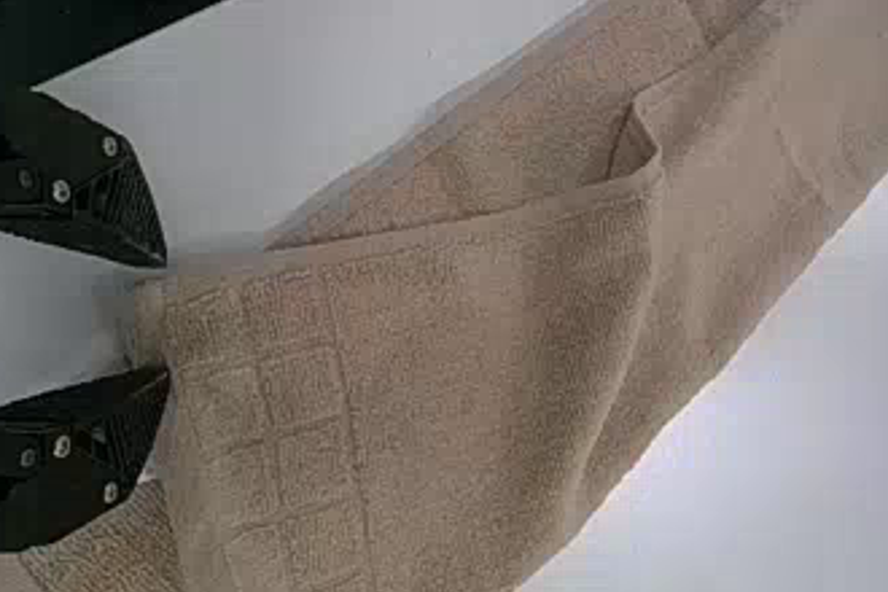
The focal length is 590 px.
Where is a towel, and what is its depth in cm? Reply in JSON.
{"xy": [437, 364], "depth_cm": 24.5}
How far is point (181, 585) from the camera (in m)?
0.202
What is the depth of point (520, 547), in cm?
24.7
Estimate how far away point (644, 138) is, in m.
0.272
